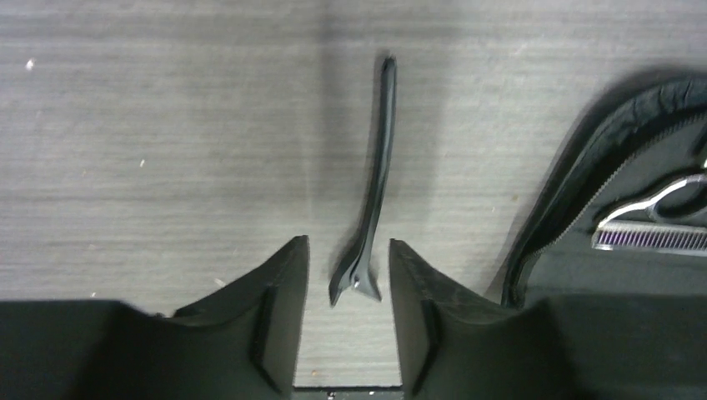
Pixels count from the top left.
Tell me how far into the scene pixel (39,209) sits, measured from the camera. Roughly is fine.
Answer:
Approx. 157 millimeters
camera to pixel (385,232) distance pls
Roughly is fine.
Answer:
Approx. 168 millimeters
Guess how far pixel (473,382) is from the lens. Roughly is fine.
Answer:
Approx. 54 millimeters
Measure how far pixel (473,382) and pixel (323,262) are from each other. Roughly is fine.
Answer:
Approx. 129 millimeters
